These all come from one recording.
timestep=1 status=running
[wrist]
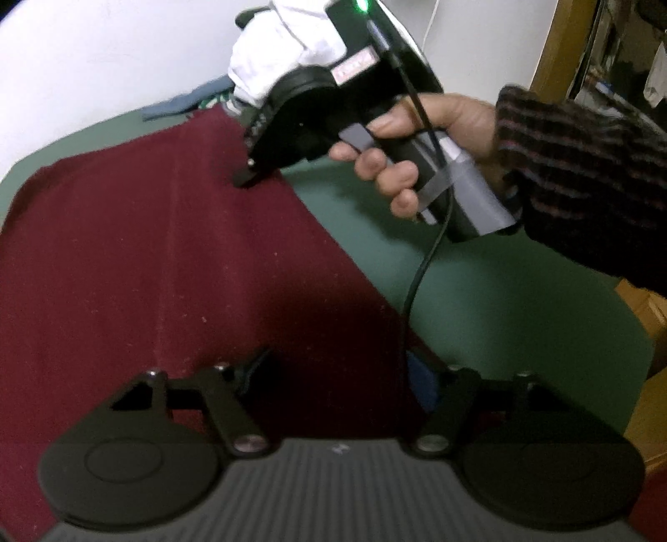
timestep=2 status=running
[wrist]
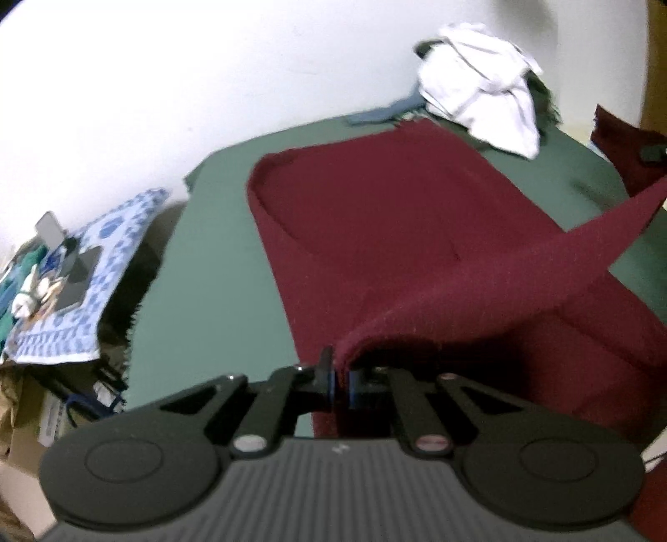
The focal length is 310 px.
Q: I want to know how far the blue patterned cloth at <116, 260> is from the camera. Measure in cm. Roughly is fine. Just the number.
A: 45
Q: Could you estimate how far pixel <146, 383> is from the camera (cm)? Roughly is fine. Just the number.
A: 25
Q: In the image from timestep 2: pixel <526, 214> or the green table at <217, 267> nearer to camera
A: pixel <526, 214>
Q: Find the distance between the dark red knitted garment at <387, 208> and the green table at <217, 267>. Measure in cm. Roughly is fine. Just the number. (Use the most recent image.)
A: 22
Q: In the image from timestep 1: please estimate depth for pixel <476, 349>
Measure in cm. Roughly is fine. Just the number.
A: 21
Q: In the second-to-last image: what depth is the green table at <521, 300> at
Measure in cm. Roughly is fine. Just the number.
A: 25
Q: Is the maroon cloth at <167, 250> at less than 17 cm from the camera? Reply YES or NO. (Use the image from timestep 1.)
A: NO
